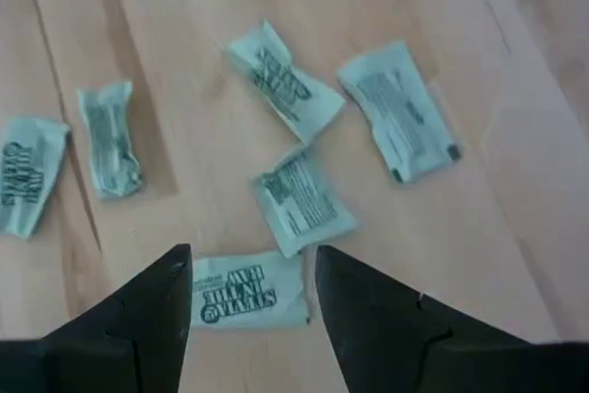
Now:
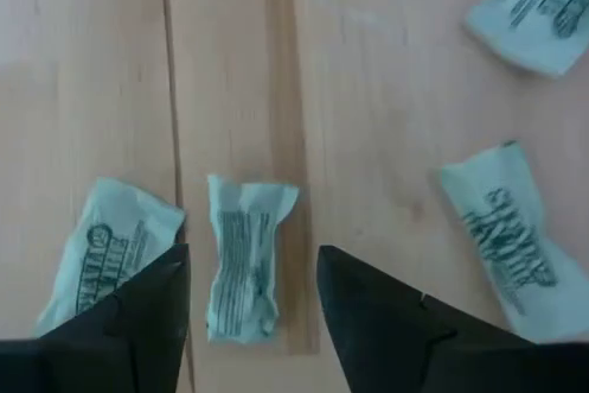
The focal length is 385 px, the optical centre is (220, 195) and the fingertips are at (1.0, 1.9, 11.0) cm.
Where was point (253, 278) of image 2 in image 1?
[116, 144]
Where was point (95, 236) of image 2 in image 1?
[8, 150]
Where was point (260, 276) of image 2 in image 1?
[121, 143]
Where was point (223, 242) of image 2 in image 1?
[90, 125]
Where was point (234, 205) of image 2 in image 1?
[94, 102]
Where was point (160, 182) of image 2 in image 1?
[49, 109]
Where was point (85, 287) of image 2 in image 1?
[7, 182]
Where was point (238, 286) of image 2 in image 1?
[107, 152]
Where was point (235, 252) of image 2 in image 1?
[100, 131]
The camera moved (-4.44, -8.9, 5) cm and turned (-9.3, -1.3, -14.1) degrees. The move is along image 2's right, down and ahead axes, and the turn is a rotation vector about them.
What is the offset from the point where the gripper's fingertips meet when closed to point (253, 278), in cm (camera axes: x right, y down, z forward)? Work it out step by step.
Match in image 1: (116, 144)
Lens distortion: small
Without the rotation = (116, 144) rotated by (9.3, 1.3, 14.1) degrees = (145, 55)
Shift in y = 55 − 278 = -223 px
Pixels from centre = 55 − 195 = -140 px
Depth = (focal length × move down − pixels from centre × move ahead) ÷ shift = (385 × (-8.9) − (-140) × 5) ÷ (-223) = (-3426.5 − (-700)) ÷ (-223) = -2726.5 ÷ (-223) = 12.2 cm
Right of the camera = (x − centre x) × depth ÷ focal length = (253 − 220) × 12.2 ÷ 385 = 1.0 cm
Down from the camera = (y − centre y) × depth ÷ focal length = (278 − 195) × 12.2 ÷ 385 = 2.6 cm
Offset = (right, down, depth) − fingertips = (1.0, 2.6, 12.2) − (1.0, 1.9, 11.0) = (0.0, 0.7, 1.2) cm
Between the fingers? maybe
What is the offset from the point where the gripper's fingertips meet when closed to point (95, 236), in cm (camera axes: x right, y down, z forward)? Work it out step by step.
Match in image 1: (8, 150)
Lens distortion: small
Without the rotation = (8, 150) rotated by (9.3, 1.3, 14.1) degrees = (36, 35)
Shift in y = 35 − 236 = -201 px
Pixels from centre = 35 − 195 = -160 px
Depth = (focal length × move down − pixels from centre × move ahead) ÷ shift = (385 × (-8.9) − (-160) × 5) ÷ (-201) = (-3426.5 − (-800)) ÷ (-201) = -2626.5 ÷ (-201) = 13.1 cm
Right of the camera = (x − centre x) × depth ÷ focal length = (95 − 220) × 13.1 ÷ 385 = -4.3 cm
Down from the camera = (y − centre y) × depth ÷ focal length = (236 − 195) × 13.1 ÷ 385 = 1.4 cm
Offset = (right, down, depth) − fingertips = (-4.3, 1.4, 13.1) − (1.0, 1.9, 11.0) = (-5.3, -0.5, 2.1) cm
Between the fingers? no
